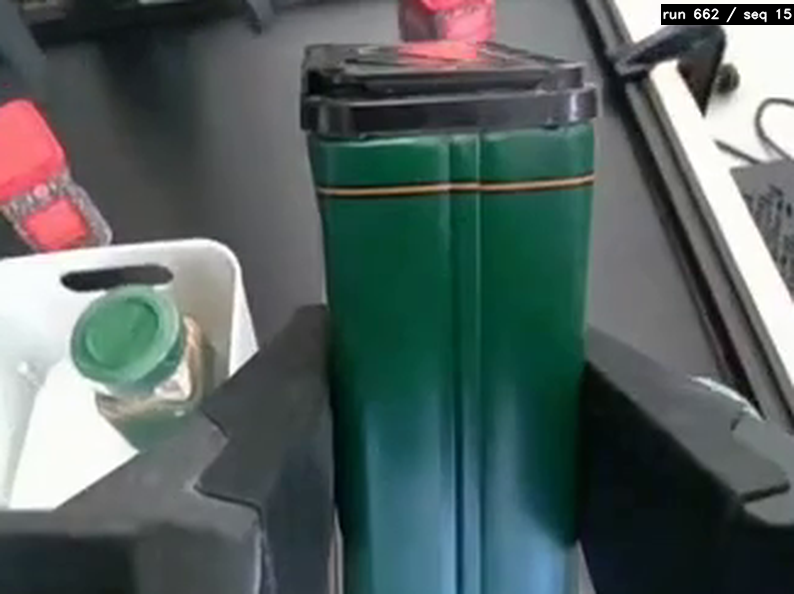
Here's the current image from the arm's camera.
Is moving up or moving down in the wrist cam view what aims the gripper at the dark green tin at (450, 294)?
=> Aiming the end effector at the dark green tin at (450, 294) requires, in the camera image, a move up.
